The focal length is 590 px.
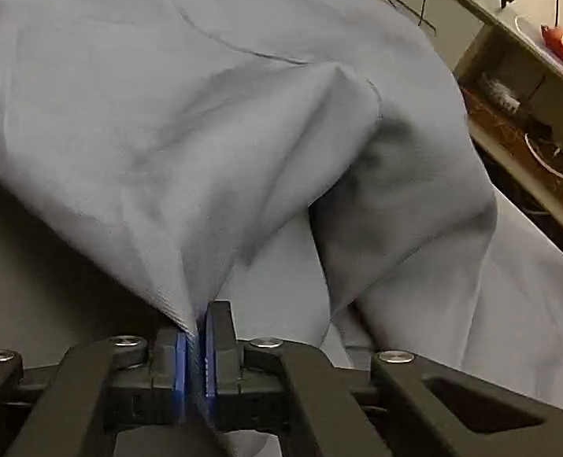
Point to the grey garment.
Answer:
(128, 73)

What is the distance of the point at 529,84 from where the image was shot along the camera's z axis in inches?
62.39

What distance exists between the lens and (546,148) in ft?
5.06

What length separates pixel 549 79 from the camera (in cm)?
154.2

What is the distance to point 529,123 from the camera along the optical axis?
156.9cm
